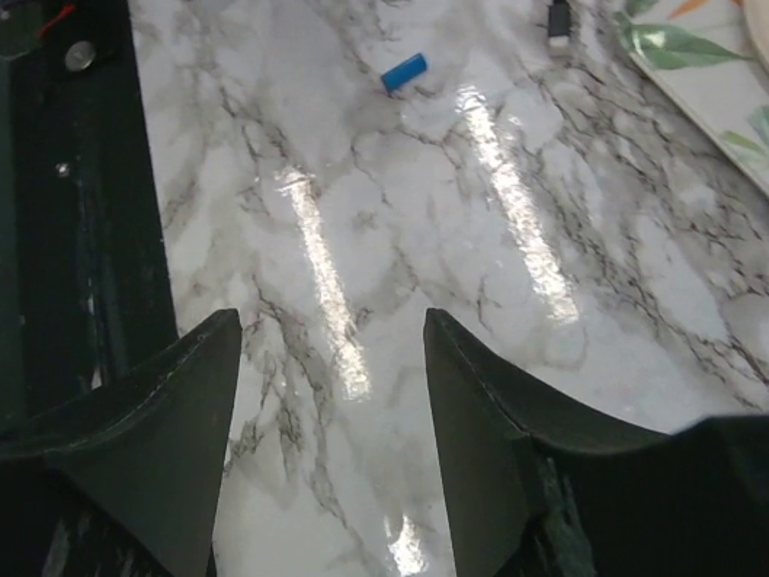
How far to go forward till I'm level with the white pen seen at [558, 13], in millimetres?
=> 251 mm
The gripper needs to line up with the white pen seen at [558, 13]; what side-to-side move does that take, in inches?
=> Right by 5.2 in
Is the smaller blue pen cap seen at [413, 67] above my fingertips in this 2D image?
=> Yes
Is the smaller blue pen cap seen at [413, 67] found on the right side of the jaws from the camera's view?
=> Yes
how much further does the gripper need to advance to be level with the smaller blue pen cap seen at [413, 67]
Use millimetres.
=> 248 mm
